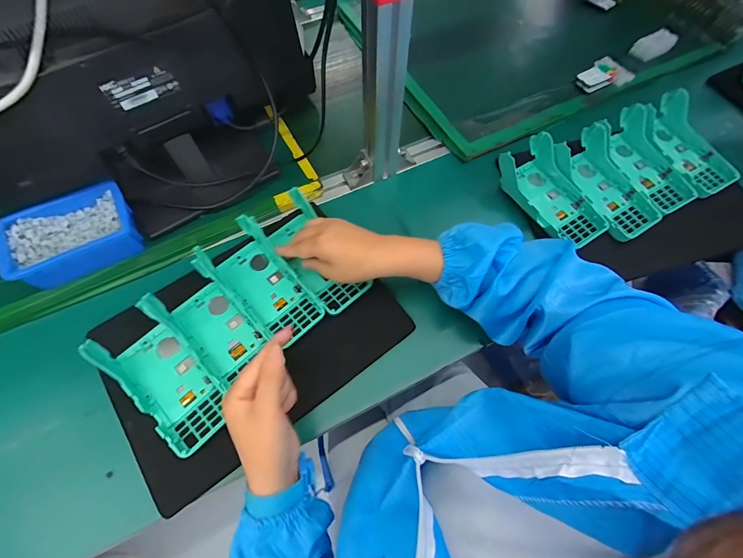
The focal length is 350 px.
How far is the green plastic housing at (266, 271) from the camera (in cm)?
43.9
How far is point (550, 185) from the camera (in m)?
0.474
